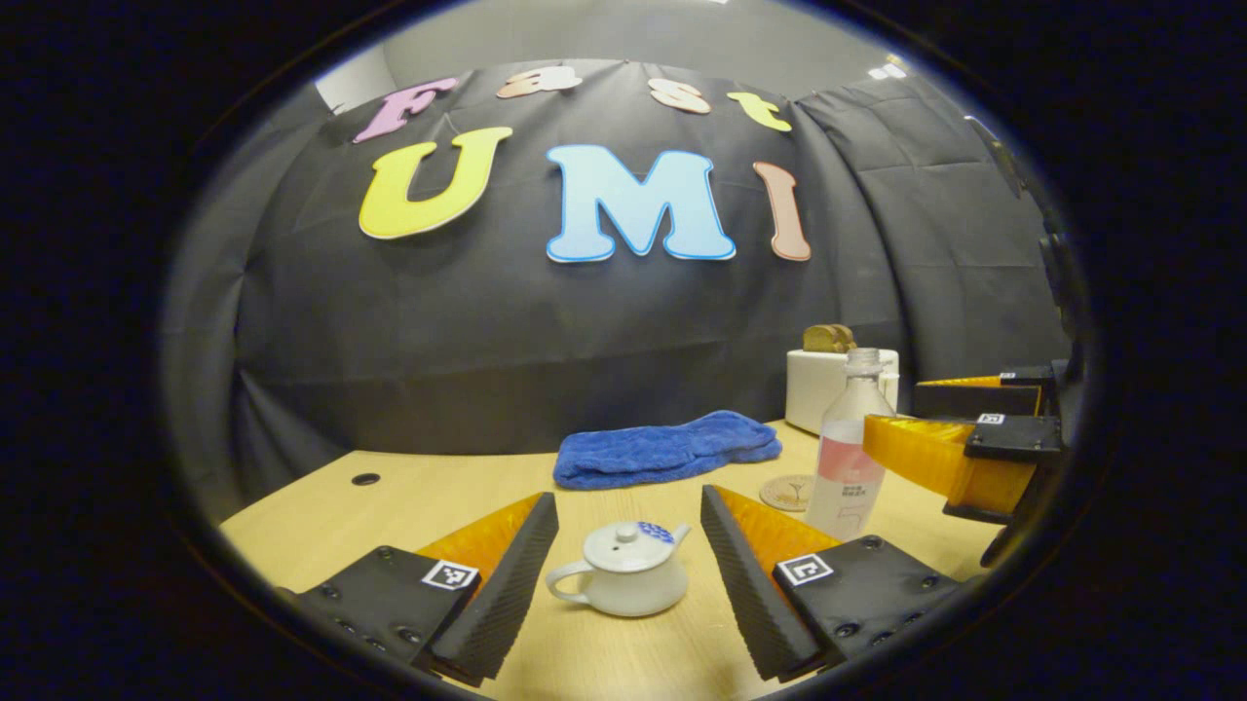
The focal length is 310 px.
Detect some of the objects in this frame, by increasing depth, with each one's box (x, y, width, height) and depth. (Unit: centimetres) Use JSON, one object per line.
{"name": "white teapot", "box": [546, 522, 145, 94], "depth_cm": 14.6}
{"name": "clear plastic bottle", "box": [806, 349, 89, 192], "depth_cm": 15.9}
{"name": "round wooden coaster", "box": [760, 474, 53, 37], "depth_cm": 30.6}
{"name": "blue towel", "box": [554, 411, 228, 79], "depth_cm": 43.3}
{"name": "yellow letter U", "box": [359, 128, 153, 111], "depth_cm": 43.4}
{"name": "blue letter M", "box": [548, 145, 188, 118], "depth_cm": 56.3}

